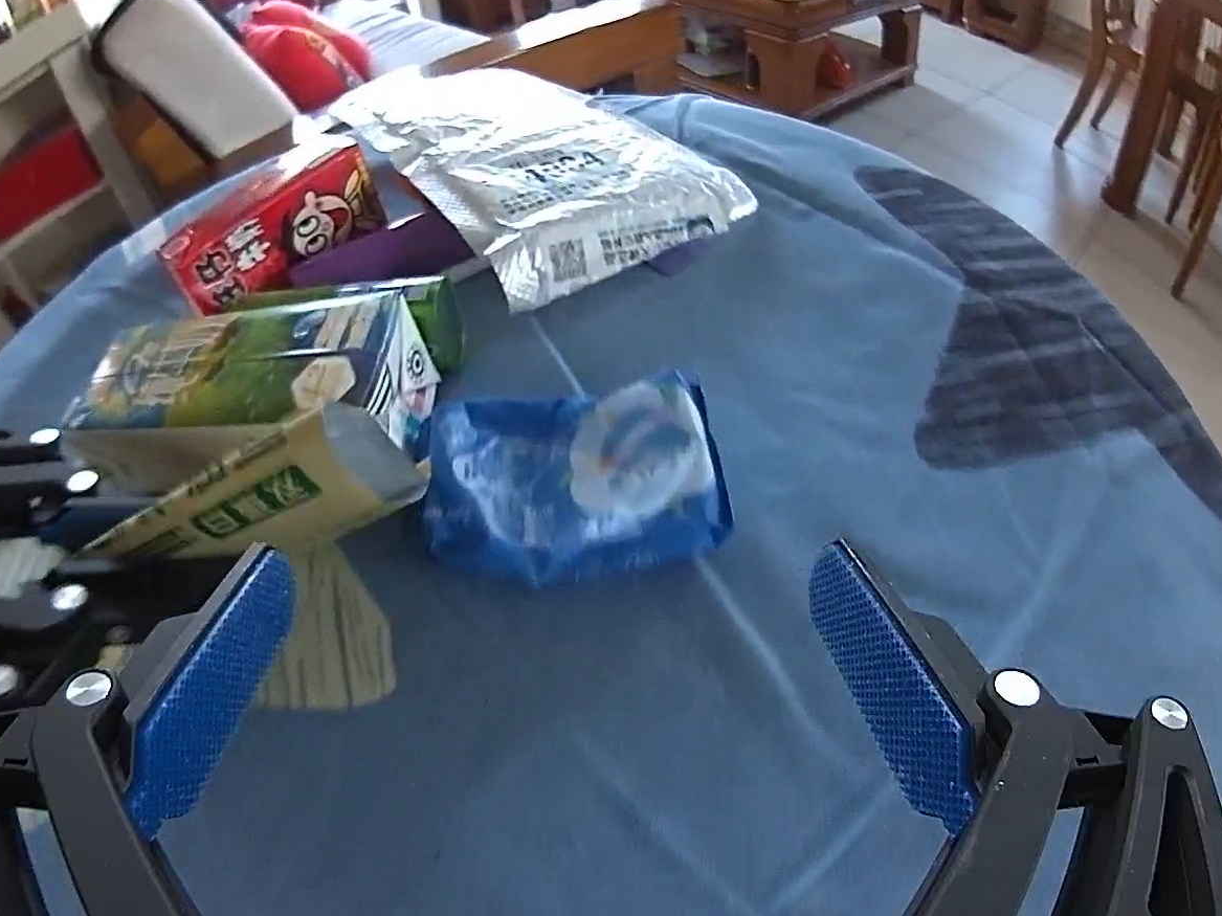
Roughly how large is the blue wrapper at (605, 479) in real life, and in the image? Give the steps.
Real size ≈ 7.0 cm
Edge pixels: (424, 505), (718, 463)
Size in the image = √((718 − 424)² + (505 − 463)²) = 297 px
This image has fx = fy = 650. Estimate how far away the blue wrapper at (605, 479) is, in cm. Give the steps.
Depth = focal length × real size ÷ size in the image = 650 × 7.0 ÷ 297 = 15.3 cm
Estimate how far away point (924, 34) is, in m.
2.059
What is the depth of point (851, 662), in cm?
8.9
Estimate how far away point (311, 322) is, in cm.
17.3
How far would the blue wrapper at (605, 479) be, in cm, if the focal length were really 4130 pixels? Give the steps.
Depth = focal length × real size ÷ size in the image = 4130 × 7.0 ÷ 297 = 97.3 cm
